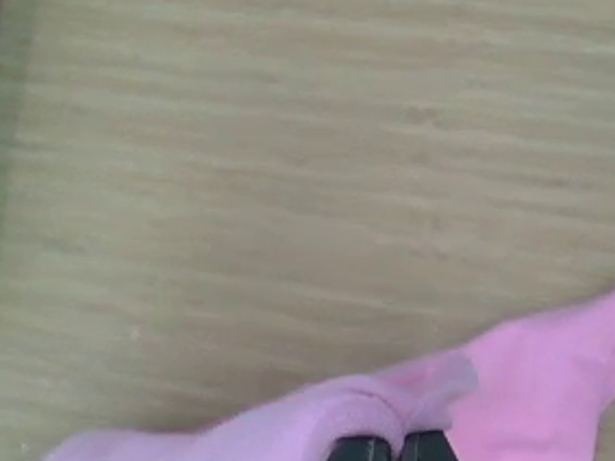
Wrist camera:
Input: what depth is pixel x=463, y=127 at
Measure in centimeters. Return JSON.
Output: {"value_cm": 50.2}
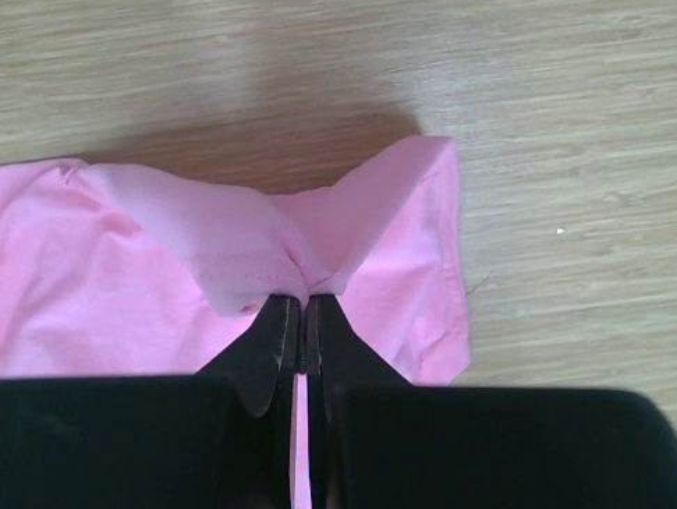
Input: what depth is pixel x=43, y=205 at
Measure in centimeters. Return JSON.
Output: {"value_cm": 29.1}
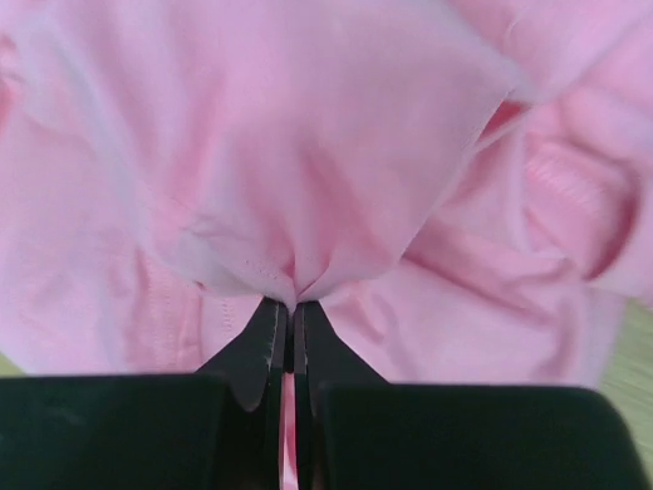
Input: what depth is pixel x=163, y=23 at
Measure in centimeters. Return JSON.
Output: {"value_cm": 17.7}
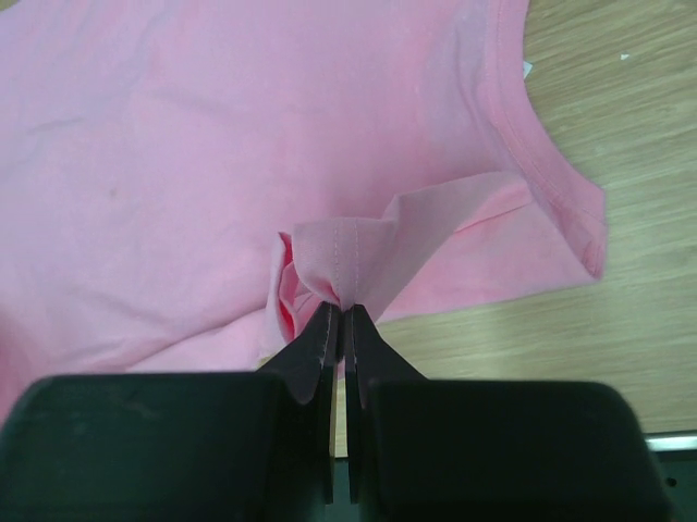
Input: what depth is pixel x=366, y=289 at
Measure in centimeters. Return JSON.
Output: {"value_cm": 15.0}
